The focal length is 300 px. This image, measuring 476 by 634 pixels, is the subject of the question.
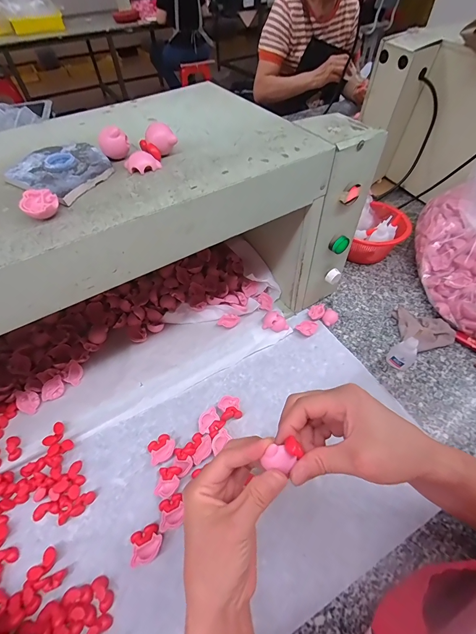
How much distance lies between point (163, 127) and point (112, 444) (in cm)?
40.2

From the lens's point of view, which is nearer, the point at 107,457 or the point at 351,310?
the point at 107,457

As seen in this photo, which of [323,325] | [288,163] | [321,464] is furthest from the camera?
[323,325]

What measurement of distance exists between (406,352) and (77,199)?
1.529 ft

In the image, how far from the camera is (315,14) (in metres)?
1.046

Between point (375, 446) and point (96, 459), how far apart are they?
364 mm

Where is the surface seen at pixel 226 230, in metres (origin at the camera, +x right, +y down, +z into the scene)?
(-0.013, -0.092, 0.316)

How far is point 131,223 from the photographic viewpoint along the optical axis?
258 mm

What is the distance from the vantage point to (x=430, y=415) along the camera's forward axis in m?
0.430

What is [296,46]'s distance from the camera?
3.538ft

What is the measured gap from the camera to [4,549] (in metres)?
0.339

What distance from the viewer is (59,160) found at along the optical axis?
0.980 feet

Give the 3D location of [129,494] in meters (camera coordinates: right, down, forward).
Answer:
(-0.139, 0.228, 0.376)

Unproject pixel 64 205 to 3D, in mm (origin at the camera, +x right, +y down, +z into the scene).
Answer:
(-154, -99, 262)

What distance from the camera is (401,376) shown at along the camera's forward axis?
18.53 inches

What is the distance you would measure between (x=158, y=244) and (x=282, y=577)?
0.380 m

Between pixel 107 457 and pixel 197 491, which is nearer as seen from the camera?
pixel 197 491

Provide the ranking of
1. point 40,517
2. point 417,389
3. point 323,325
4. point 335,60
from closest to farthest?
point 40,517 → point 417,389 → point 323,325 → point 335,60

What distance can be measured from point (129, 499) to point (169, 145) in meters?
0.418

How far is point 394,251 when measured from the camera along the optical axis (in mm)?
654

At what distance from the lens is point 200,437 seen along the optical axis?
40.7 centimetres

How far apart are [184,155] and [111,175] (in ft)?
0.259

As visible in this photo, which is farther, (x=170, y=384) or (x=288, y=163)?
(x=170, y=384)
